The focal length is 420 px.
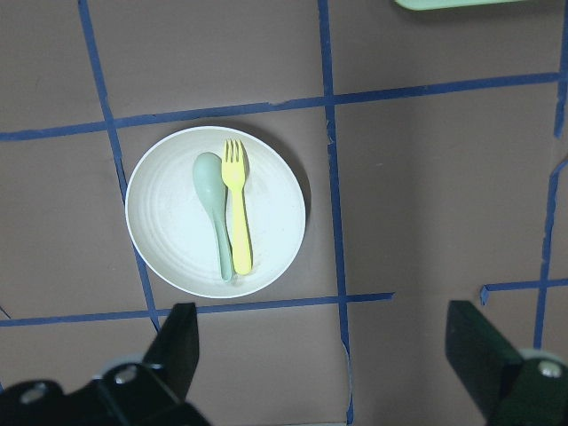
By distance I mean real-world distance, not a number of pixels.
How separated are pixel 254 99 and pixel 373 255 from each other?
0.732 ft

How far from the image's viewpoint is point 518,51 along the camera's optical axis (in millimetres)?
417

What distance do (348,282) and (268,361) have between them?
0.500 feet

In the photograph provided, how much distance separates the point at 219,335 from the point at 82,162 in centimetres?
26.6

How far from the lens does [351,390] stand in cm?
55.0

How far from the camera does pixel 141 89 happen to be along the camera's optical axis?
0.442 meters

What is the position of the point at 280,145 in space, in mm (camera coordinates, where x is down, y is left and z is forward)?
(-73, 12, 456)

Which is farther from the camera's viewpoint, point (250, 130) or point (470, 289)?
point (470, 289)

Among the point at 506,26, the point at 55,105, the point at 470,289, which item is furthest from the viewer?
the point at 470,289

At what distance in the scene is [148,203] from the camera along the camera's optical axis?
1.541 feet

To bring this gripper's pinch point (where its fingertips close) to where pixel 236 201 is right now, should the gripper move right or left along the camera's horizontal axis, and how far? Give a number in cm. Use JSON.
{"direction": "left", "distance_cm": 7.2}

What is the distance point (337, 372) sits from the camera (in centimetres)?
54.2

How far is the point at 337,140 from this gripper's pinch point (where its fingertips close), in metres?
0.316

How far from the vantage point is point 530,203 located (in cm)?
46.4

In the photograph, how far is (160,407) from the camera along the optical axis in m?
0.082

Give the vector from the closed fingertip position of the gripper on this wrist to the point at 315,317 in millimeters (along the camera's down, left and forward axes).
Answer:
(93, -19, 359)

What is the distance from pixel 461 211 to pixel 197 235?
11.99 inches

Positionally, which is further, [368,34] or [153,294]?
[153,294]

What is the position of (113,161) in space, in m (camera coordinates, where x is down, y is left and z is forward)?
(-0.057, 0.201, 0.468)

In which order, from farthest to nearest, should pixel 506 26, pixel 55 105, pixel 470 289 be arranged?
pixel 470 289
pixel 55 105
pixel 506 26

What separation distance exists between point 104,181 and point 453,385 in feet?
1.656

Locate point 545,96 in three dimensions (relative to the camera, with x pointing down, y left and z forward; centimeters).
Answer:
(-12.0, -26.3, 42.9)

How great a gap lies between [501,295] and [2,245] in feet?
1.995

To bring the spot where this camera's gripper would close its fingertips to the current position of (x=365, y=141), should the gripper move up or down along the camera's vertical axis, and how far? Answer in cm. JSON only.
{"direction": "up", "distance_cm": 11.5}

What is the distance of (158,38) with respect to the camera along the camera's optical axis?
425 millimetres

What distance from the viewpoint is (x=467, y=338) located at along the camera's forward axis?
0.417 ft

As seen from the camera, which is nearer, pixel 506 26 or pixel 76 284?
pixel 506 26
